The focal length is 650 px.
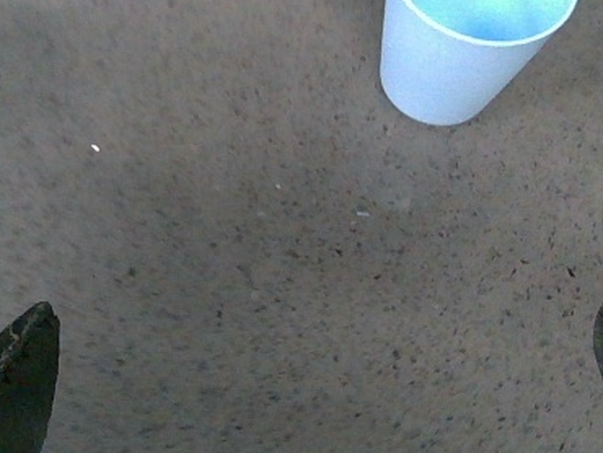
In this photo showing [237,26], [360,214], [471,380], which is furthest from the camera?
[237,26]

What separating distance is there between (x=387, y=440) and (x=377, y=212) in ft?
0.325

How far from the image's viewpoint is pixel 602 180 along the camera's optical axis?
12.69 inches

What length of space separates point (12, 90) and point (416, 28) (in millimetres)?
199

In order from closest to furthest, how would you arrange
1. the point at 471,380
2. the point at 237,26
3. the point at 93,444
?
1. the point at 93,444
2. the point at 471,380
3. the point at 237,26

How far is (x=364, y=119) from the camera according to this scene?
0.323m

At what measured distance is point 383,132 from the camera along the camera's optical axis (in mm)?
321

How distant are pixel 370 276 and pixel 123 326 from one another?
0.359ft

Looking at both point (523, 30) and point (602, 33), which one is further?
point (602, 33)

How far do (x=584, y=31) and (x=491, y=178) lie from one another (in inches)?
4.48

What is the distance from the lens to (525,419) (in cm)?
27.7

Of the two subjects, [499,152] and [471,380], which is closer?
[471,380]

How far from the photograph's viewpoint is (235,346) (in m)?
0.277

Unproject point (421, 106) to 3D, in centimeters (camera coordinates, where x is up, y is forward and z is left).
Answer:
(5.7, 30.8, -5.7)

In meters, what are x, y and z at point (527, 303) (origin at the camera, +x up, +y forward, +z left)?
(-0.034, 0.295, -0.100)

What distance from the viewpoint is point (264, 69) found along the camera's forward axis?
1.083 ft

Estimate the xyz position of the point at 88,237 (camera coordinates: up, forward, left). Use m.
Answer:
(-0.005, 0.289, 0.096)

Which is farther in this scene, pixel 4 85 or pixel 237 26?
pixel 237 26

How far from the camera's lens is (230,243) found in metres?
0.293

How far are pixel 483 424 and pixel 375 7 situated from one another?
0.714 feet

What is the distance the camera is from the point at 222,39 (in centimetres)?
33.5

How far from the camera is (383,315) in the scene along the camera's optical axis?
0.287 metres

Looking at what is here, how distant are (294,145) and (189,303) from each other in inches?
3.59
